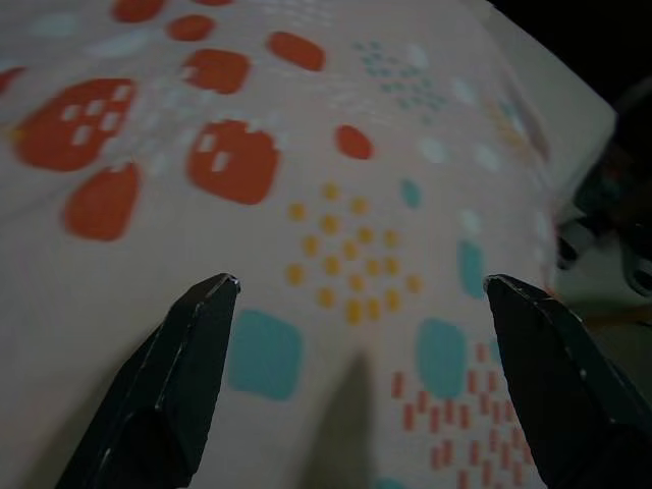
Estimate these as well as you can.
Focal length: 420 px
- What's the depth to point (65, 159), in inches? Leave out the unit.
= 5.2
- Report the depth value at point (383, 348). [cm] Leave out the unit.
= 14.6
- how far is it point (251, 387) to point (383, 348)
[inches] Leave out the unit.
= 1.9
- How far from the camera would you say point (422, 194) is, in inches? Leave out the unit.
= 7.3
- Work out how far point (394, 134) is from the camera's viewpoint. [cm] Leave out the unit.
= 19.7
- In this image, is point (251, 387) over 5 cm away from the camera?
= yes
